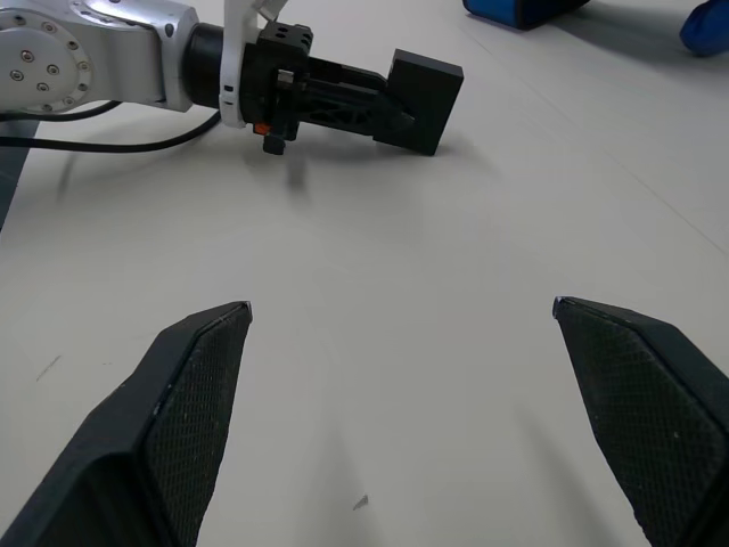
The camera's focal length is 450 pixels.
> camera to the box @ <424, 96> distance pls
About 27.8cm.
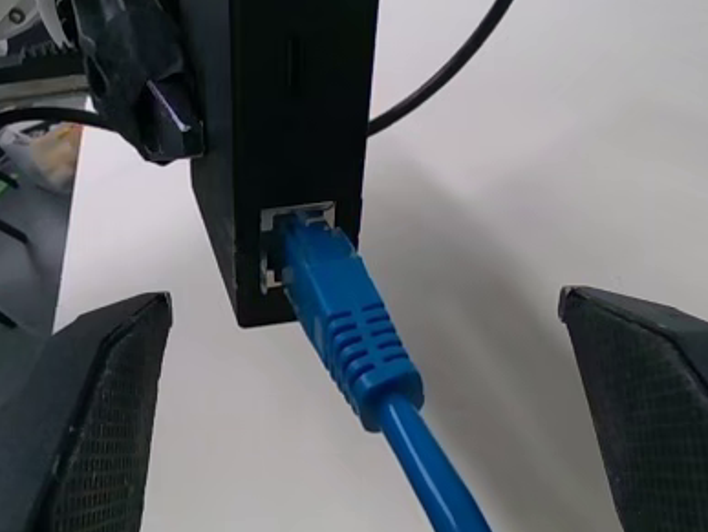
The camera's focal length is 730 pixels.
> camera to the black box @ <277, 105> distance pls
About 12.2cm.
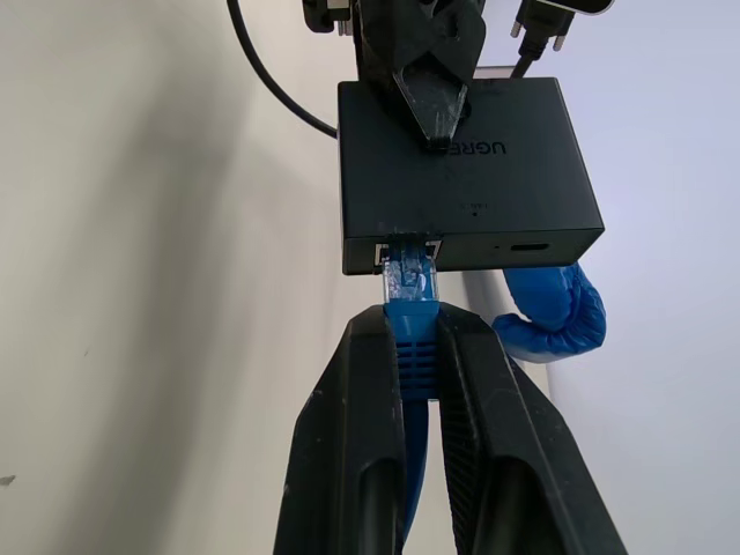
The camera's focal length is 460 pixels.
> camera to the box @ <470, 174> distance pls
About 11.0cm.
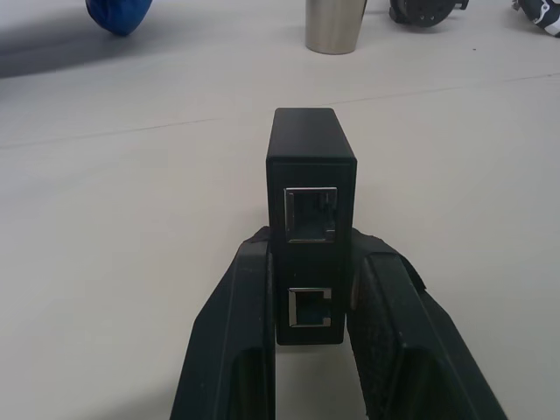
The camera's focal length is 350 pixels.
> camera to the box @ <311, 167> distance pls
About 7.7cm.
